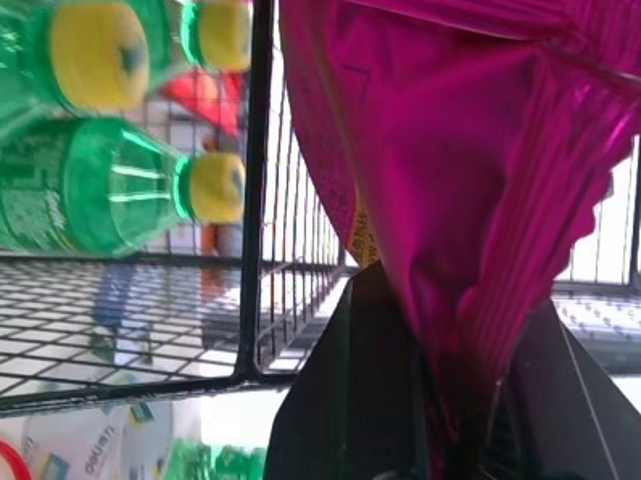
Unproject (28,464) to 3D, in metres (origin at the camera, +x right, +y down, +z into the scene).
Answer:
(-0.182, 0.141, 0.411)

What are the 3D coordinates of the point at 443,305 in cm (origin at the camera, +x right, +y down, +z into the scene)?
(1.3, 0.7, 6.6)

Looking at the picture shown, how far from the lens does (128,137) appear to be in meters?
0.259

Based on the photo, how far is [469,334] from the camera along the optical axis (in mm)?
66

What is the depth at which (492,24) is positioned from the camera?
0.062m

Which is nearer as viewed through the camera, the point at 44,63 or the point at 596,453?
the point at 596,453

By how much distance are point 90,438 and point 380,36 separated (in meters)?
0.431

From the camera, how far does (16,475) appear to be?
0.399 m

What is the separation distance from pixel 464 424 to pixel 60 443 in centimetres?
41.5

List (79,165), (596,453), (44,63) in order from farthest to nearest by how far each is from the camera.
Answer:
1. (79,165)
2. (44,63)
3. (596,453)

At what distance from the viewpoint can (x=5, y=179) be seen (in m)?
0.244

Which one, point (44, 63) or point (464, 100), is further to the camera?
point (44, 63)

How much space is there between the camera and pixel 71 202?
0.247 metres

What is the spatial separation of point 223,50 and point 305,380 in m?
0.216

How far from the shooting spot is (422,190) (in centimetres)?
6.6

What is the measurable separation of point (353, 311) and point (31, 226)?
0.216 m

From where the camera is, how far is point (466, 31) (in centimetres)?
6.4

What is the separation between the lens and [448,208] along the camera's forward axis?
0.065m

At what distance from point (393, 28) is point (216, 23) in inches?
8.05

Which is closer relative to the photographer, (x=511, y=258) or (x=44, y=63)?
(x=511, y=258)

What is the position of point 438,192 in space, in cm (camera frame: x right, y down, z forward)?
(1.2, -0.5, 6.5)

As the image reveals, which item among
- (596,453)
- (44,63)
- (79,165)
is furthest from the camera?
(79,165)

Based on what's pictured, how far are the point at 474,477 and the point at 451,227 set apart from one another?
1.11 inches
